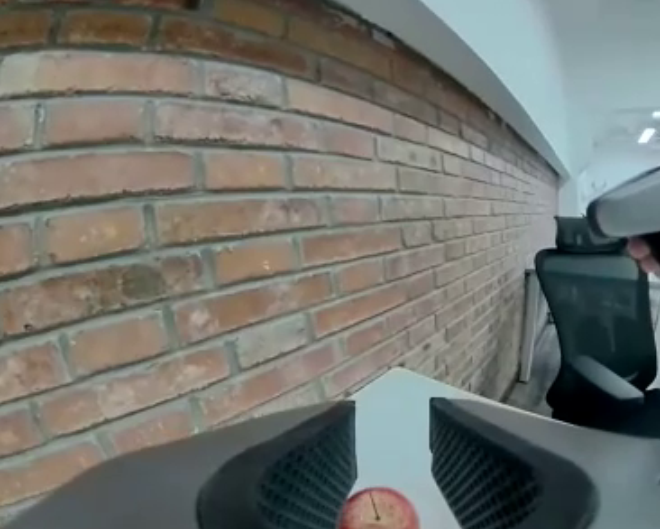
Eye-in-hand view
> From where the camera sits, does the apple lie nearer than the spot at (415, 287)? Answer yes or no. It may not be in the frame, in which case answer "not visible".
Yes
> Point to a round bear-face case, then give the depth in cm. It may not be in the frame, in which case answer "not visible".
not visible
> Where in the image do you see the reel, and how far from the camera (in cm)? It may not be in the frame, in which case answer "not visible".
not visible
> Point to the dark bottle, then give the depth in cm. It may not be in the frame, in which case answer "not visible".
not visible
